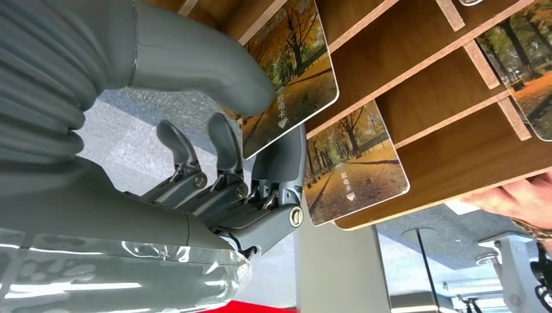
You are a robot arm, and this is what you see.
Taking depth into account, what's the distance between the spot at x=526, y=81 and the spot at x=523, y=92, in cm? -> 0.4 cm
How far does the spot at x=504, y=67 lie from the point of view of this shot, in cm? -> 9.9 cm
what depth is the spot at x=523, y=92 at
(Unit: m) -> 0.096 m
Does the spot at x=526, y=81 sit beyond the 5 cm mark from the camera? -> Yes
